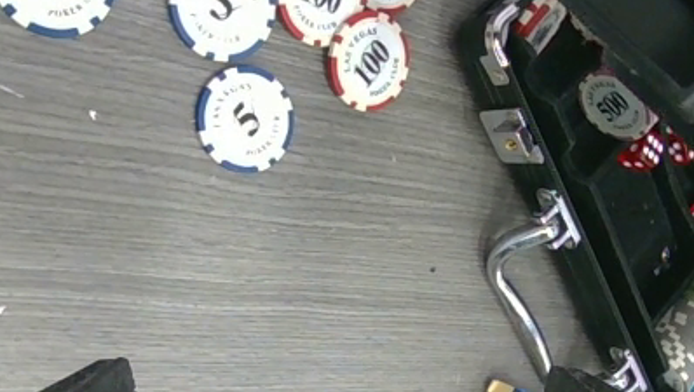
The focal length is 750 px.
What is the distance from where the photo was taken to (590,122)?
383 millimetres

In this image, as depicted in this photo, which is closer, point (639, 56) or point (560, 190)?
point (639, 56)

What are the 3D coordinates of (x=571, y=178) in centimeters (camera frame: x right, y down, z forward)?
(10.1, -0.7, 34.4)

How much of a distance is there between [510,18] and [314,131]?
0.093 metres

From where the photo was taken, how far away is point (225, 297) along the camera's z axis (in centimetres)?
29.4

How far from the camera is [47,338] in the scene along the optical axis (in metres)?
0.258

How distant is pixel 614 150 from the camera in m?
0.376

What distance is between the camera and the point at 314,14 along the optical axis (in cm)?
30.1

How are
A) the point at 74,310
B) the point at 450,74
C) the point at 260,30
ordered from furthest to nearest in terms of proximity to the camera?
the point at 450,74
the point at 260,30
the point at 74,310

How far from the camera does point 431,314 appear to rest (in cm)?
35.2

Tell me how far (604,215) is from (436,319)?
91 mm

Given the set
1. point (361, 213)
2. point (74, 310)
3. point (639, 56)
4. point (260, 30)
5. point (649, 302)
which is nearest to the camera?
point (639, 56)

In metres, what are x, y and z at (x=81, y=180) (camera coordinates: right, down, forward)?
(-0.091, -0.005, 0.261)

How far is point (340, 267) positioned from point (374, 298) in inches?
0.92

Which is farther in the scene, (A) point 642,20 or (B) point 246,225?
(B) point 246,225

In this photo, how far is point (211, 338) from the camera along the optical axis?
0.291m

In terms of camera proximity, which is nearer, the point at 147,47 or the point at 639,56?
the point at 639,56

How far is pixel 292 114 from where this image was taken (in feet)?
0.992

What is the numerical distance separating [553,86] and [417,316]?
4.85 inches

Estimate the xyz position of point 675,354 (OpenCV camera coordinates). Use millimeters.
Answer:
(175, 84, 393)

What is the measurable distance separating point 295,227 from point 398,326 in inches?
2.84

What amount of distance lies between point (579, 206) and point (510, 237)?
0.035 metres

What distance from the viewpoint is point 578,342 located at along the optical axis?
1.347 feet
